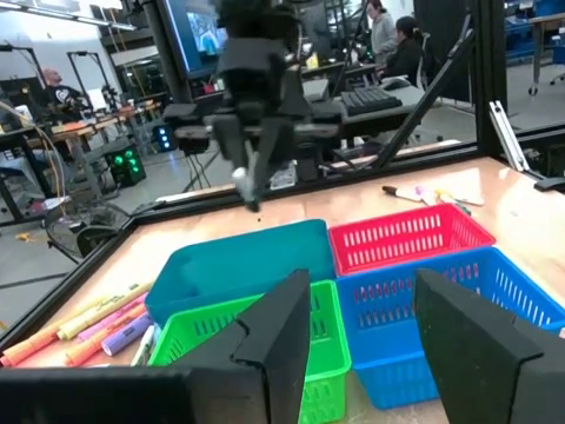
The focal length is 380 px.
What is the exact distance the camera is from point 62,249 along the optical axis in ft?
8.470

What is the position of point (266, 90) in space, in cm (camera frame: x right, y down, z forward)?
(-1.5, -12.1, 38.3)

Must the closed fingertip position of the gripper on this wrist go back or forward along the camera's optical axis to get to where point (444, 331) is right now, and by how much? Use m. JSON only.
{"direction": "back", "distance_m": 0.026}

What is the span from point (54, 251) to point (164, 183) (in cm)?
107.7

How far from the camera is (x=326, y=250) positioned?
0.454m

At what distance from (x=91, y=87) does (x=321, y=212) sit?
447.2cm

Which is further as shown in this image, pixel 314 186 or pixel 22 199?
pixel 22 199

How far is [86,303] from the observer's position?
540mm

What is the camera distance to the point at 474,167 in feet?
2.209

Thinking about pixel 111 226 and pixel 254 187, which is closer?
pixel 254 187

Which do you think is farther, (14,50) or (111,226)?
(14,50)

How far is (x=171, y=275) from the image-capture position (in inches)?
17.31

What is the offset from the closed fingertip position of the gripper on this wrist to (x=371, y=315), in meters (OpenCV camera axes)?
(0.062, 0.077, 0.243)

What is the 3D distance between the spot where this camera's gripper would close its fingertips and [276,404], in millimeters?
49

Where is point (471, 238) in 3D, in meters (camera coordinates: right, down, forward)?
(0.201, 0.028, 0.386)

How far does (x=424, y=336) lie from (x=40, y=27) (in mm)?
5063

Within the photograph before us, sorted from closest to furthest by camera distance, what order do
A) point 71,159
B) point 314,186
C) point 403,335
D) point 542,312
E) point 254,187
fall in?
point 542,312 → point 403,335 → point 254,187 → point 314,186 → point 71,159

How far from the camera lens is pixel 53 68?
418.2cm

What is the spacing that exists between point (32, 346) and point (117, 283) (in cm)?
13.9

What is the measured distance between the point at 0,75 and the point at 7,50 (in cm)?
24.7

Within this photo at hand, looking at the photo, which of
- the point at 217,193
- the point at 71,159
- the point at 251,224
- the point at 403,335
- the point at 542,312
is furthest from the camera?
the point at 71,159

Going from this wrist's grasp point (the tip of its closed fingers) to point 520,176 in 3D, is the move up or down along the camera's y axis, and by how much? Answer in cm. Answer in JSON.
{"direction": "up", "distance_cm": 8.0}

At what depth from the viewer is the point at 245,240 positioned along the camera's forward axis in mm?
461

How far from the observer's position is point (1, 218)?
4.028m

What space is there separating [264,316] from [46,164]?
436.4cm

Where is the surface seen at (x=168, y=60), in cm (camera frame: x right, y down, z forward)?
(-30.8, -41.5, 108.3)

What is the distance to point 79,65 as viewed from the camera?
4262 millimetres
